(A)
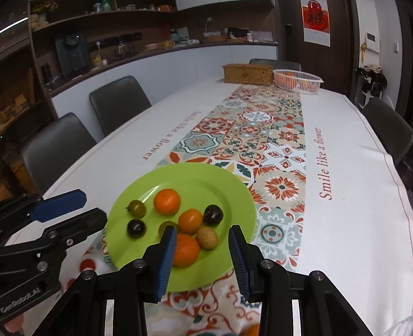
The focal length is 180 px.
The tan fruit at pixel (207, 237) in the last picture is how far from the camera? 19.4 cm
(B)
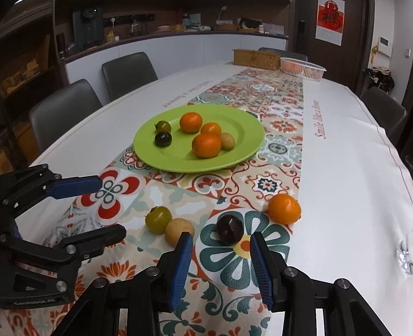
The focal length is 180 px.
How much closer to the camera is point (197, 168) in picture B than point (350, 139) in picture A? 14.9 cm
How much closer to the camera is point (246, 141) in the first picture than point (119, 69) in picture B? 52.7 cm
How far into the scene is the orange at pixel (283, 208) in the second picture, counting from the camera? 17.1 cm
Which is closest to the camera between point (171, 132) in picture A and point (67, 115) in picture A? Point (171, 132) in picture A
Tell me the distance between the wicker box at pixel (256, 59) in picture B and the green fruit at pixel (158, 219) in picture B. 99.8 cm
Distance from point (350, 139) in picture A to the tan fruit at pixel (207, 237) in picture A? 47.7 cm
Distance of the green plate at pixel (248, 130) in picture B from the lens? 30.4 cm
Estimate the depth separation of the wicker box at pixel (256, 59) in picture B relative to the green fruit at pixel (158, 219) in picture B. 69.2 cm
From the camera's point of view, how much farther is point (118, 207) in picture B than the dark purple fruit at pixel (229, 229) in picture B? 5.2 cm
